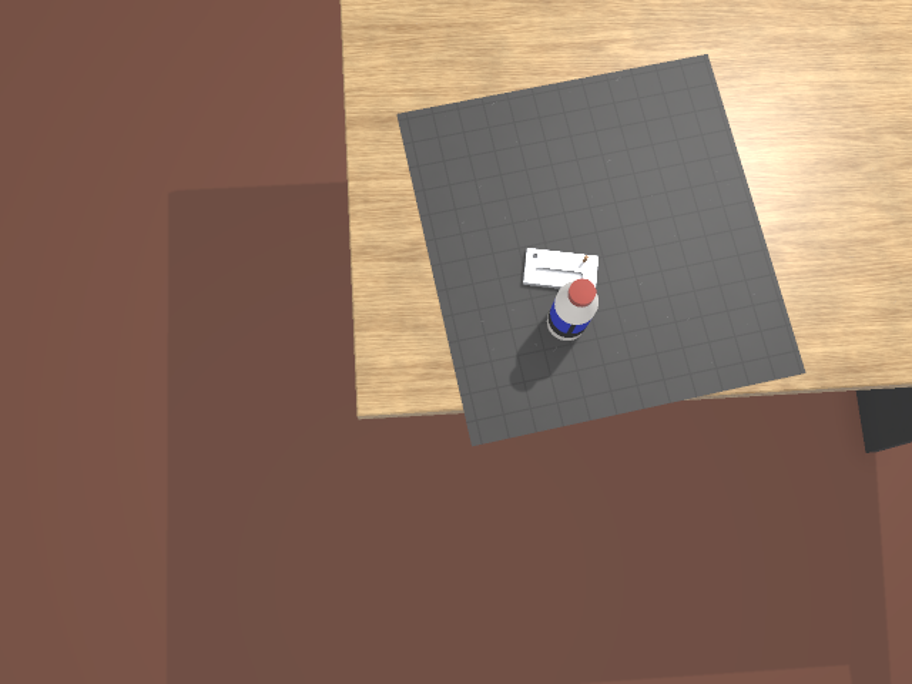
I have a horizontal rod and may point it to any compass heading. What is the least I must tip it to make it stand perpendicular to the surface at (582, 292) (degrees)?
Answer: 90 degrees
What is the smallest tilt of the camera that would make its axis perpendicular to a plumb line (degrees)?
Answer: 77 degrees
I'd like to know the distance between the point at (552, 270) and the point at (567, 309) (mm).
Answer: 130 mm
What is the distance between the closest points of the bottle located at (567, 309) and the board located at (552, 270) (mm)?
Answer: 16 mm
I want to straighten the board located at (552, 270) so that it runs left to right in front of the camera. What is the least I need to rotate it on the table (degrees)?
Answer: 7 degrees
